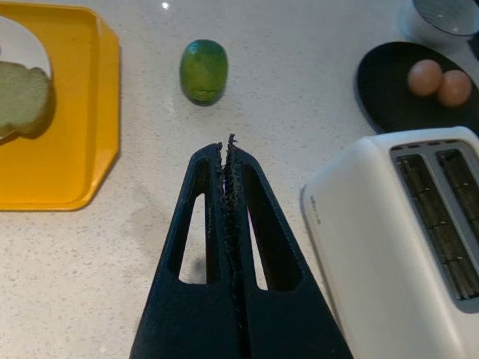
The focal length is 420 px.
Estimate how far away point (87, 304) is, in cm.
43.2
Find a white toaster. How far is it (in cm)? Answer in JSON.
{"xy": [434, 252], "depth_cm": 34.0}
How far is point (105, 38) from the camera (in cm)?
54.4
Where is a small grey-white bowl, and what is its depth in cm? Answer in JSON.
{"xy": [444, 9], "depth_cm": 66.0}
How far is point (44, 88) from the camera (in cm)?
49.1
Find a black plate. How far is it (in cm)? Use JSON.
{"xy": [390, 100], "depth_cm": 61.0}
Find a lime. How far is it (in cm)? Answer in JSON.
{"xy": [203, 70], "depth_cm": 51.2}
